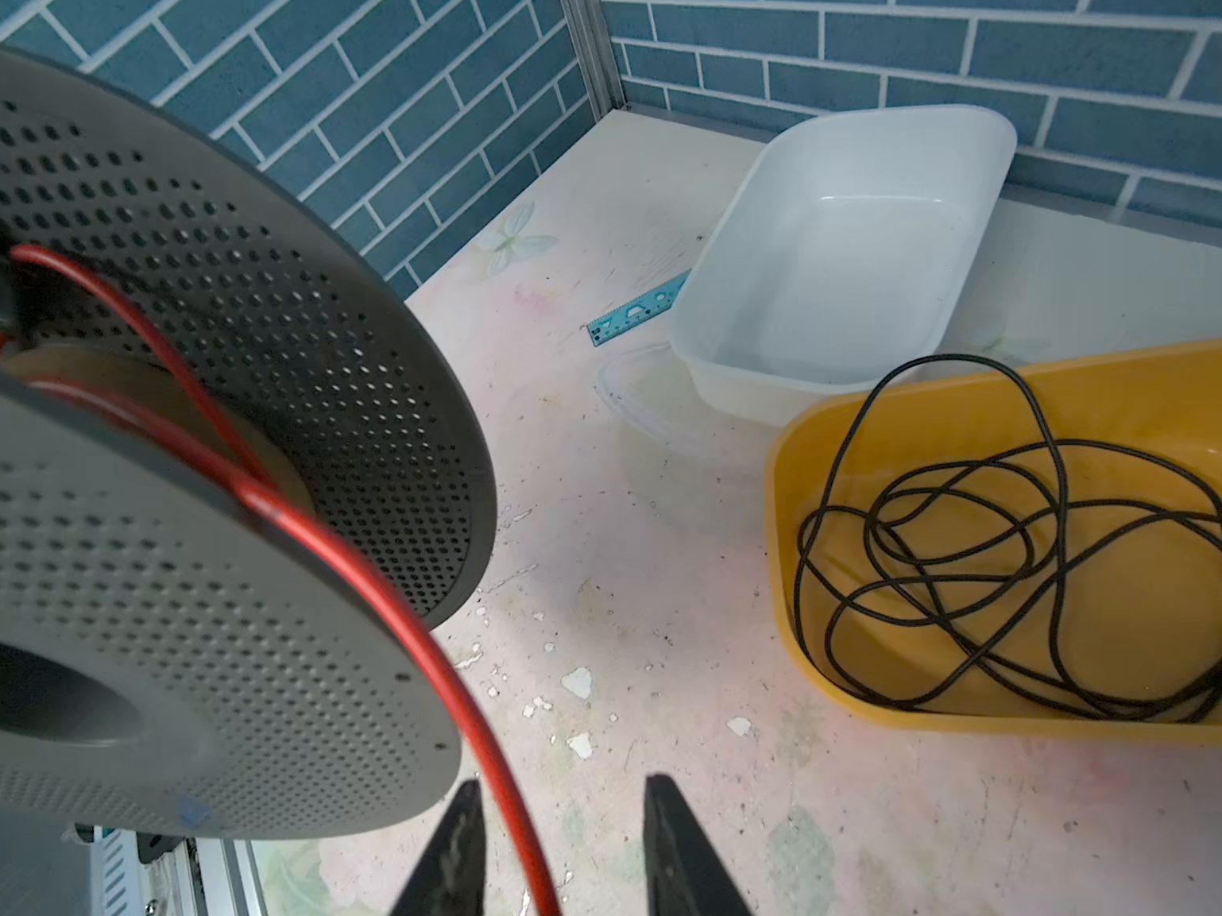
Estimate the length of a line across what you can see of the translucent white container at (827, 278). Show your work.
Actual span: about 24.9 cm
Opposite edges: (756, 420), (919, 107)
Span in the image = sqrt((919 - 756)^2 + (420 - 107)^2) = 353 px
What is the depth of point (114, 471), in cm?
6.4
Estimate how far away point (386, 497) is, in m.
0.153
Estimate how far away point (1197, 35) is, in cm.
30.5
